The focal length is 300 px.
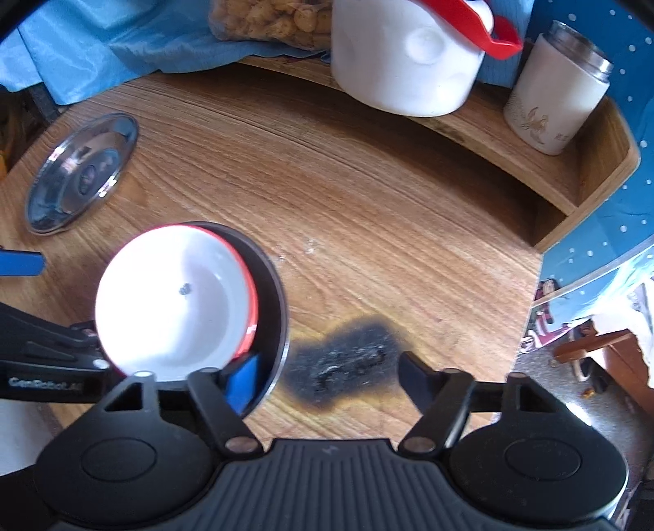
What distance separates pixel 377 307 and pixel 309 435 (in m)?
0.098

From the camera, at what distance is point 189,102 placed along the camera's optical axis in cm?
29.3

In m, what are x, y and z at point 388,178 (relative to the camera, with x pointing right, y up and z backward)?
(0.050, 0.094, -0.254)

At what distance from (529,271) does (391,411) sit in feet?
0.562

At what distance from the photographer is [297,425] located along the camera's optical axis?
6.92 inches

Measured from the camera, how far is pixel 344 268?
0.717 feet

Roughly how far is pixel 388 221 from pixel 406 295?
0.207 feet

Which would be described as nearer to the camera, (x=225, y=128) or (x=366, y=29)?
(x=366, y=29)

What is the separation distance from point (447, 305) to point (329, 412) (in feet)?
0.373

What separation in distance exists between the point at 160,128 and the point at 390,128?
0.260 m

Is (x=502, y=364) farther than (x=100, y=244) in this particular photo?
No

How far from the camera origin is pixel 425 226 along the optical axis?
236 mm

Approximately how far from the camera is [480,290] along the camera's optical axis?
21.7cm

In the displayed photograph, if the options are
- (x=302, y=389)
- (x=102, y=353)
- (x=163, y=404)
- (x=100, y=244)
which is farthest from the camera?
(x=100, y=244)

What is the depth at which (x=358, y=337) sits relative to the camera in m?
0.200

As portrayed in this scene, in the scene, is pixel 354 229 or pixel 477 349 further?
pixel 354 229

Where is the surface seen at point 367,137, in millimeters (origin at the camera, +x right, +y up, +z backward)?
(36, 145, -273)

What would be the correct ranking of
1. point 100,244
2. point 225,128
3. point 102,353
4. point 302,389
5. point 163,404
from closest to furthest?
point 163,404 < point 102,353 < point 302,389 < point 100,244 < point 225,128

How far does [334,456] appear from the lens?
52 mm

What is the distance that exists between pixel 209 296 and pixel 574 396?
1406 millimetres

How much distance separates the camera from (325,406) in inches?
7.14

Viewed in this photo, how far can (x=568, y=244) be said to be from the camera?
297mm

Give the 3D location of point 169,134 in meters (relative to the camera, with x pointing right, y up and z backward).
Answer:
(-0.180, 0.165, -0.270)
